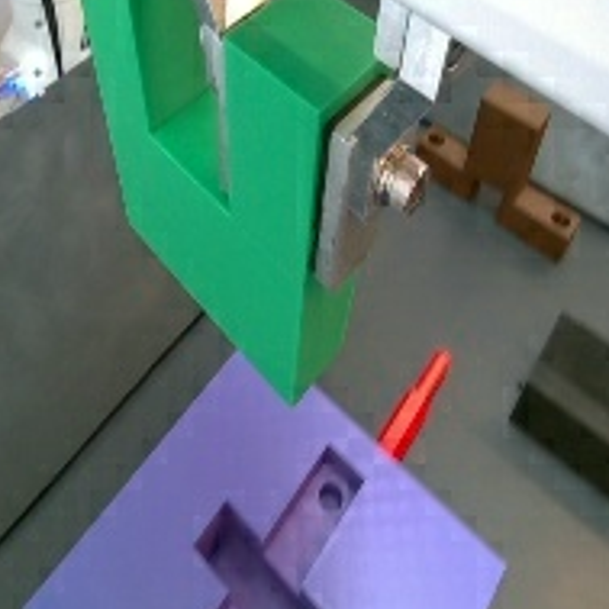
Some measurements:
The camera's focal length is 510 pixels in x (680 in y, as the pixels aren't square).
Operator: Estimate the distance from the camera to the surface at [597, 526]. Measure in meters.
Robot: Seen from the camera, the surface at [597, 526] lies at a depth of 0.415 metres.
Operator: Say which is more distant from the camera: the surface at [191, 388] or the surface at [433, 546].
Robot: Of the two, the surface at [191, 388] and the surface at [433, 546], the farther is the surface at [191, 388].
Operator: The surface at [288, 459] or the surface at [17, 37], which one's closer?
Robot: In the depth comparison of the surface at [17, 37] and the surface at [288, 459], the closer one is the surface at [288, 459].
